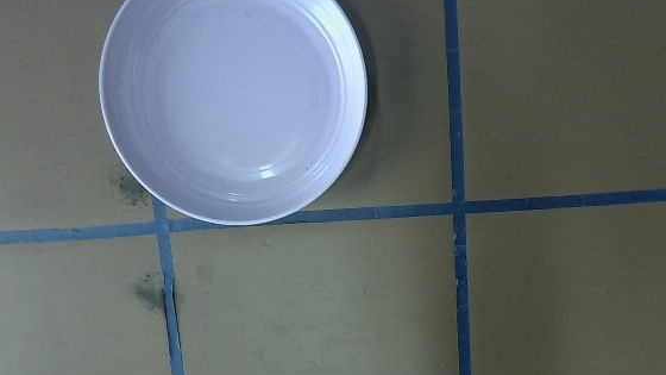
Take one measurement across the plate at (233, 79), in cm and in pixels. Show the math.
True size ≈ 19.7 cm
Edges: (100, 88), (366, 88)
Apparent size = 366 - 100 = 266 px
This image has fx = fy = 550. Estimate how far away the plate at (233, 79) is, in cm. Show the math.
Depth = focal length · true size / apparent size = 550 · 19.7 / 266 = 40.7 cm
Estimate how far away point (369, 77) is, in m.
0.426
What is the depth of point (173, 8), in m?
0.410
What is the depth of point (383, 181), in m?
0.437
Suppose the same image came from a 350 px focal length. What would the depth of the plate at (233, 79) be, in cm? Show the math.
Depth = focal length · true size / apparent size = 350 · 19.7 / 266 = 25.9 cm
